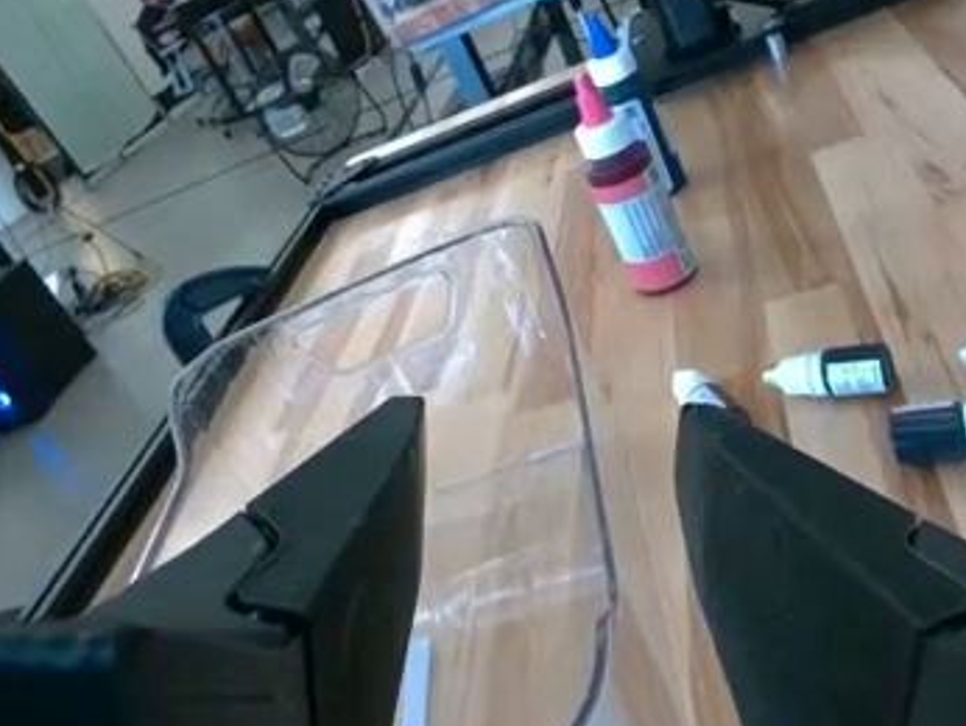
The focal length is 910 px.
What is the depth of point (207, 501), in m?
0.528
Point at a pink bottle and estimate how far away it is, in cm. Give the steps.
Pixel: (637, 210)
Edges: (577, 79), (672, 290)
Apparent size = sqrt((672 - 577)^2 + (290 - 79)^2) = 231 px
True size ≈ 12.2 cm
Distance = focal length * true size / apparent size = 910 * 12.2 / 231 = 48.1 cm
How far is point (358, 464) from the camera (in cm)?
8.4
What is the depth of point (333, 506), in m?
0.075
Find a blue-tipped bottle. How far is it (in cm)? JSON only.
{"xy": [612, 46], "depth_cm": 54.0}
